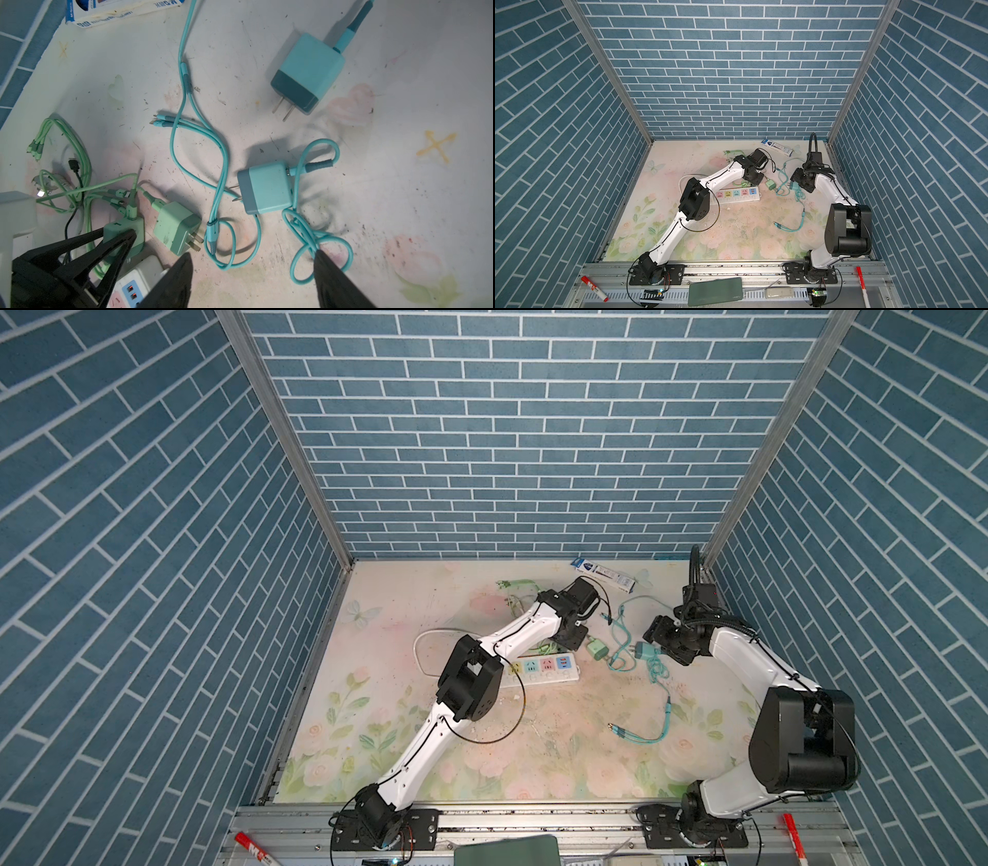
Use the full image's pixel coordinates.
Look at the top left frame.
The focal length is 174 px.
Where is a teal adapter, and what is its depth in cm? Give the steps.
Location: (266, 188)
Opposite edges: (263, 164), (273, 210)
Size in the image = √((273 − 263)² + (210 − 164)²) = 47 px
Actual size ≈ 4.0 cm
Distance = focal length × actual size ÷ size in the image = 174 × 4.0 ÷ 47 = 14.8 cm
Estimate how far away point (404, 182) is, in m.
0.142
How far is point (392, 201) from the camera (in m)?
0.146
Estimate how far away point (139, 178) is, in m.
0.246
